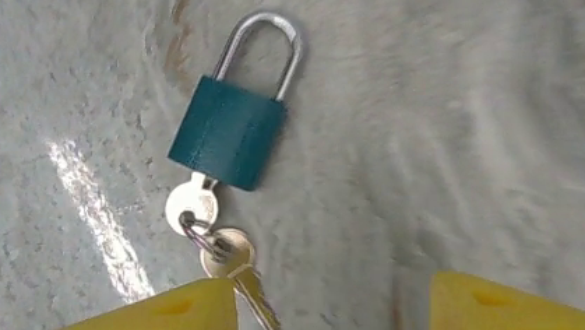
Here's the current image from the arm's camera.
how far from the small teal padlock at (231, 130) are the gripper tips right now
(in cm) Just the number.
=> 6.2
